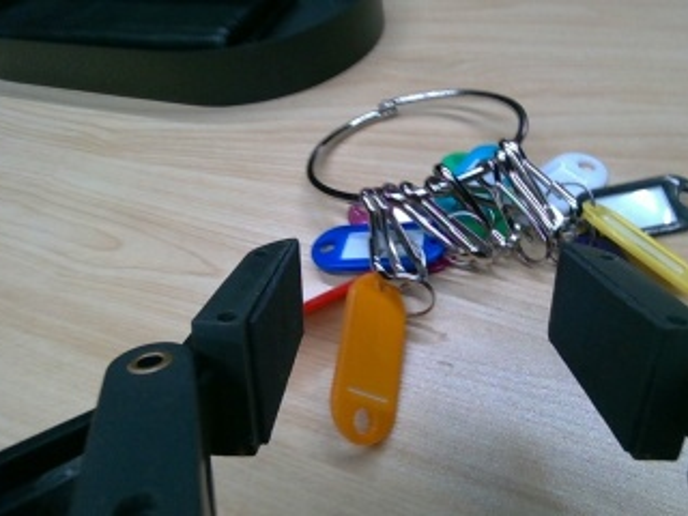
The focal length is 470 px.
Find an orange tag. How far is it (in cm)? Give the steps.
Pixel: (370, 349)
Edge pixels: (357, 444), (382, 280)
Size in the image = √((382 - 357)² + (444 - 280)²) = 166 px
Actual size ≈ 4.6 cm
Distance = focal length · actual size / size in the image = 470 · 4.6 / 166 = 13.0 cm
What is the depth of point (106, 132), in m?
0.24
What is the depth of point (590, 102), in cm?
21.3
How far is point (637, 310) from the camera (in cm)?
7.2
